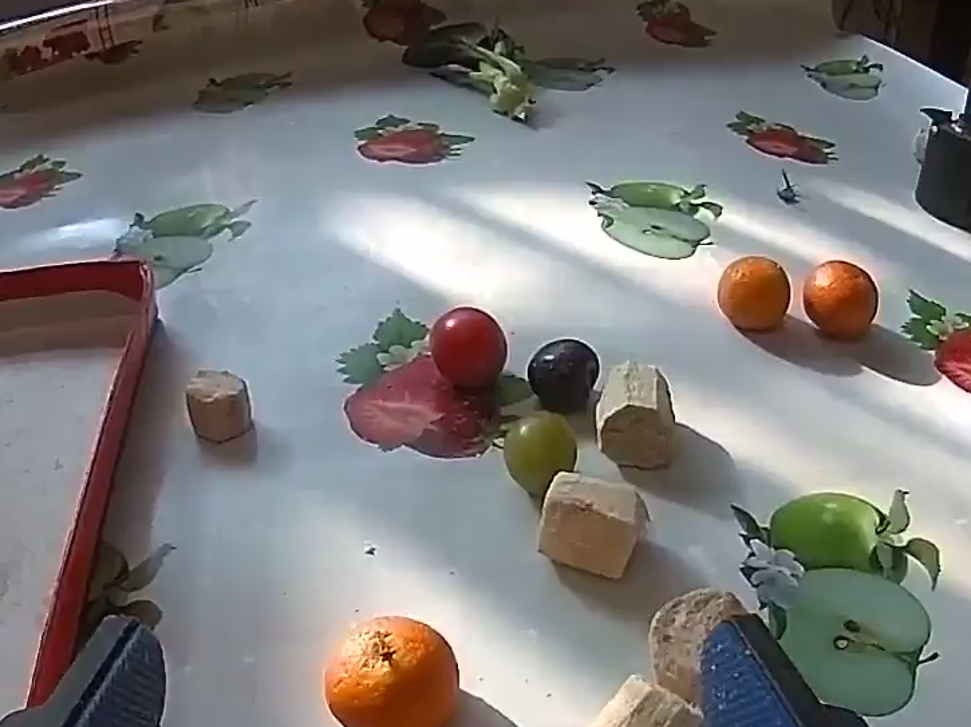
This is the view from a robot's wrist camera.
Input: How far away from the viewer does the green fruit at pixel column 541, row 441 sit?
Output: approximately 11 in
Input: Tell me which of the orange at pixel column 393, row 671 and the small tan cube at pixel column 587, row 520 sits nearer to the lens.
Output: the orange
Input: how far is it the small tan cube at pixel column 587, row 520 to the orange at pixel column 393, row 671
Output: approximately 3 in
